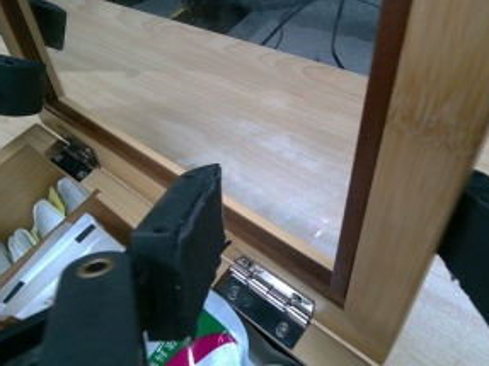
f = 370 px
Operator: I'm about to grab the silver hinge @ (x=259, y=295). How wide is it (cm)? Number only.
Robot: 1.9
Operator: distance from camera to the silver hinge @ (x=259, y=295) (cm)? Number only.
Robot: 14.0
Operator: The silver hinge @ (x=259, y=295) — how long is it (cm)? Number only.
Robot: 3.7
